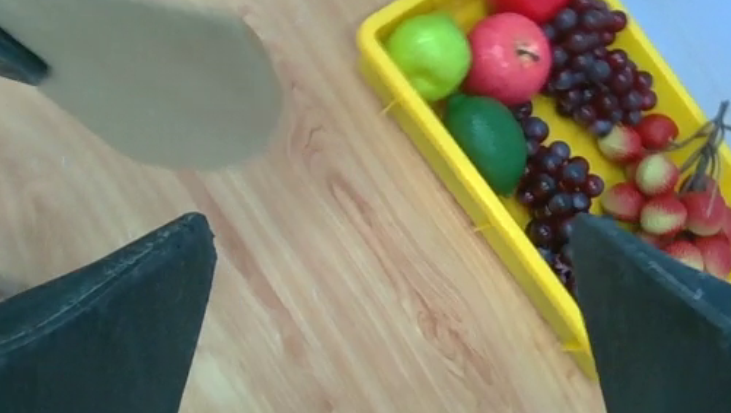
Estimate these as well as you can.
Input: How long would a straight line from point x=387, y=257 to point x=712, y=224 be? (Unit: cm) Digits only.
Output: 28.2
Input: distance point x=294, y=202 and point x=64, y=254
(Unit: cm) Digits only.
Output: 16.1
Input: Is point x=64, y=254 further away from the camera than point x=387, y=257? Return a boolean.
Output: false
Input: Find the real distance, not the image one, between point x=483, y=146 and point x=562, y=75. (Unit: cm) Digits only.
Output: 11.9
Input: Point x=118, y=168 — depth? (Unit: cm) Digits only.
Output: 45.4
